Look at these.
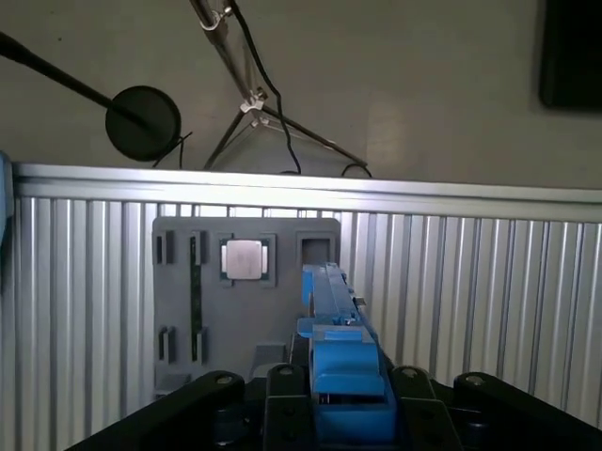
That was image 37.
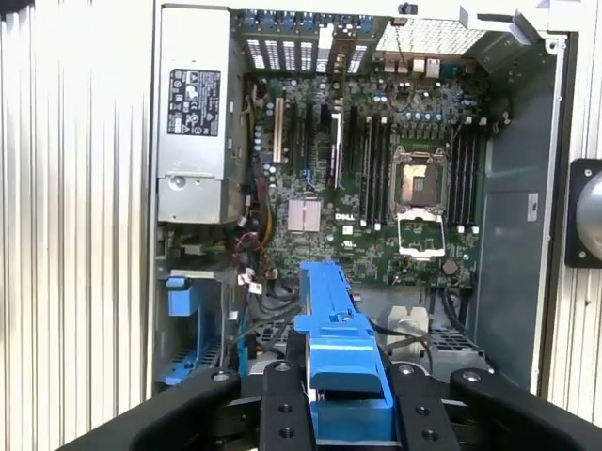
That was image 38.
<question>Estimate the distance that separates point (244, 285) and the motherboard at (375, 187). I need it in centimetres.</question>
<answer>22.4</answer>
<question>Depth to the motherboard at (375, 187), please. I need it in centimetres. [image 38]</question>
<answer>51.8</answer>
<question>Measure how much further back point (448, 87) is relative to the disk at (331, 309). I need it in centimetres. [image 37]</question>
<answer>106.4</answer>
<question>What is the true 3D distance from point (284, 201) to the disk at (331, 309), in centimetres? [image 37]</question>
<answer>27.6</answer>
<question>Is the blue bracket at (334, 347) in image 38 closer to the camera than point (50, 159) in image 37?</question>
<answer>Yes</answer>
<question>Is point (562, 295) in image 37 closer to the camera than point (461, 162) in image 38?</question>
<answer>Yes</answer>
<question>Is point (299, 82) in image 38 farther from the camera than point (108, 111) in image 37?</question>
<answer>No</answer>
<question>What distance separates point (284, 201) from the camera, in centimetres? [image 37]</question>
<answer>42.1</answer>
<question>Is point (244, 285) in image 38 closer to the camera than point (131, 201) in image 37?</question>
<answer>No</answer>
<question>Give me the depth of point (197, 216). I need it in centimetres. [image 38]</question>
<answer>37.6</answer>
